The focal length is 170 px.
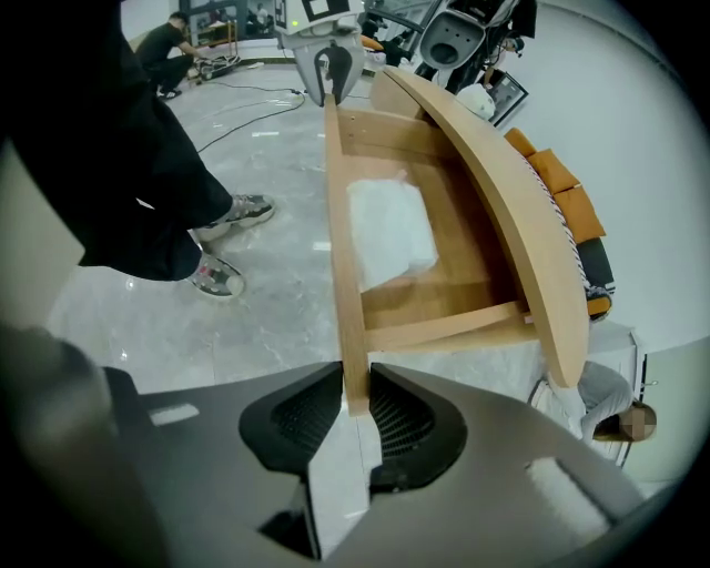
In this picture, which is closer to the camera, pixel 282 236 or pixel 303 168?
pixel 282 236

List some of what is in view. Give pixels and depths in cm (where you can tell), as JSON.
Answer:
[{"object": "orange cushion", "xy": [560, 189]}, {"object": "panel", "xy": [338, 222], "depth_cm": 12.3}]

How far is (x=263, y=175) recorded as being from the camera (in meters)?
0.546

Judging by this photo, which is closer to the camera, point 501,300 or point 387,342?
point 387,342

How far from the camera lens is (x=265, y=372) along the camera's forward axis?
0.387 meters

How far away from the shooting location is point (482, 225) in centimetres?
22.2

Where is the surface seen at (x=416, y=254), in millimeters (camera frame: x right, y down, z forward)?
(52, -25, 142)

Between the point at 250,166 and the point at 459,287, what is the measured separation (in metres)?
0.829

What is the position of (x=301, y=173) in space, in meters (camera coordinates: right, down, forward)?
(-0.227, -0.442, 0.592)

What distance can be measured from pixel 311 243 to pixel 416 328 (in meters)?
0.476

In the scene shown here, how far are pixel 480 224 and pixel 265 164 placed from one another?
2.566 ft

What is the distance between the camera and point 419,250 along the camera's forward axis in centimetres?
14.3

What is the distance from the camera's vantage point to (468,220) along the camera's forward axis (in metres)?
0.216

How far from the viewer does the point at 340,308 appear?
110 mm

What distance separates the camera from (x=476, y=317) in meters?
0.126

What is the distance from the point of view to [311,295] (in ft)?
1.572

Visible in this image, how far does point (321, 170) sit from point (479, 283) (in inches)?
28.05

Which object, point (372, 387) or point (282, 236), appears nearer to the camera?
point (372, 387)
